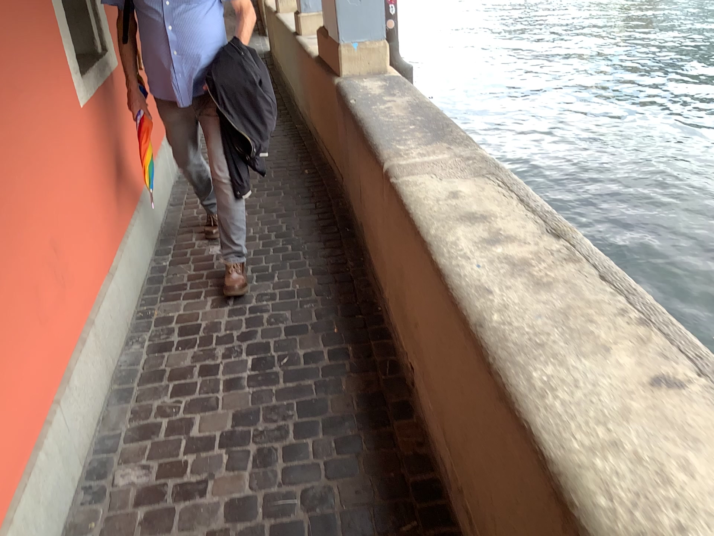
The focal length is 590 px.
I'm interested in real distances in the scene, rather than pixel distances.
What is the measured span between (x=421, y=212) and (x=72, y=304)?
3.86 feet

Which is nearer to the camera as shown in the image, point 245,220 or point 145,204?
point 245,220

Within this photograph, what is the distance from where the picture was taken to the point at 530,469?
100cm

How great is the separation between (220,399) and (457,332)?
3.43ft

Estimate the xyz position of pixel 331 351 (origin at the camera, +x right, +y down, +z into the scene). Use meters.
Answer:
(-0.07, 0.32, 2.29)

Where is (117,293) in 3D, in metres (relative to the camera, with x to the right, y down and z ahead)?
(-0.95, 0.10, 2.41)

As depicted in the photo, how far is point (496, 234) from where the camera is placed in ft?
5.32

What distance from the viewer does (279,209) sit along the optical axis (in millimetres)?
3594

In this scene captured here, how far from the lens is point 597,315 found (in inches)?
50.0

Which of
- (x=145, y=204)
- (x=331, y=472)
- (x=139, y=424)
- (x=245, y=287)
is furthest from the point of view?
(x=145, y=204)

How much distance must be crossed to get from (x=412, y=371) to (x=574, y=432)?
1065 millimetres

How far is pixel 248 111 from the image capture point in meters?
2.55

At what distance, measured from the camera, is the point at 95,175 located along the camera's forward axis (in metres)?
2.36

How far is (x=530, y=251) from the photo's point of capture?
1.53 m

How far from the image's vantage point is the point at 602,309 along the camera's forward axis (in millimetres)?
1287

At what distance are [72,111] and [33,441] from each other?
1.22 metres

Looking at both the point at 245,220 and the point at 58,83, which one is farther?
the point at 245,220

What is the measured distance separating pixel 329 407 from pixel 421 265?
628 mm

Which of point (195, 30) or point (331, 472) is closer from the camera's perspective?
point (331, 472)

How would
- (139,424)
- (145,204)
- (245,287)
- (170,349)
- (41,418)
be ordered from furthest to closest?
(145,204) → (245,287) → (170,349) → (139,424) → (41,418)

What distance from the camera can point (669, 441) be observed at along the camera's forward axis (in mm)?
956

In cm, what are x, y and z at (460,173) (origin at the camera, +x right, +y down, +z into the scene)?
(38, -33, 205)

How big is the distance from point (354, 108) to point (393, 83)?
49 centimetres
